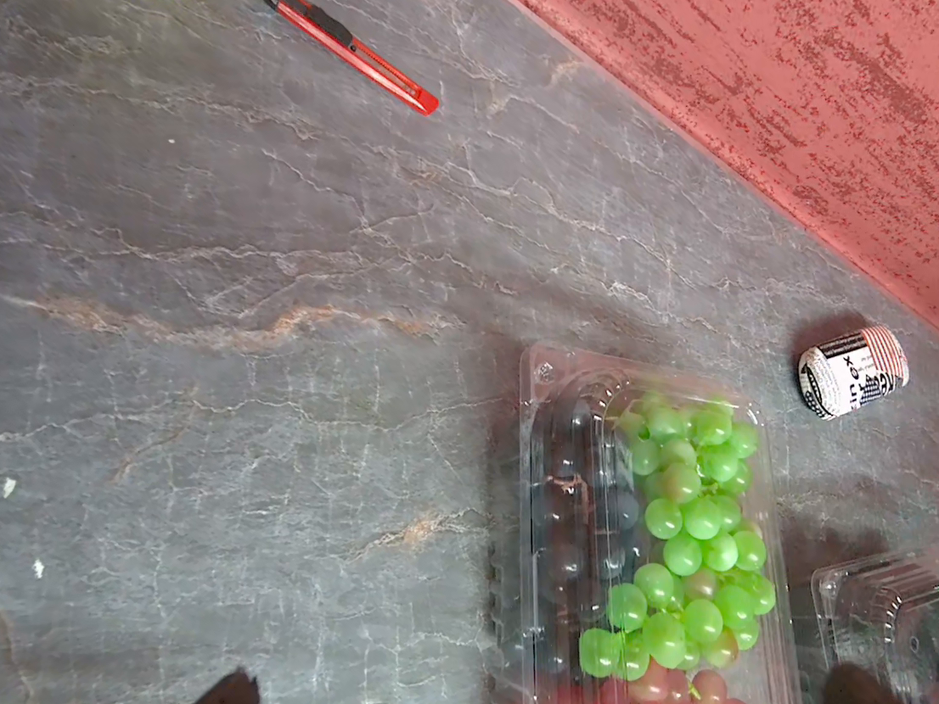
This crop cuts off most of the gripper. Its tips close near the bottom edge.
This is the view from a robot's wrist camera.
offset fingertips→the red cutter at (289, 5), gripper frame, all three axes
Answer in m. left: 0.133, then up: 0.114, then forward: 0.290
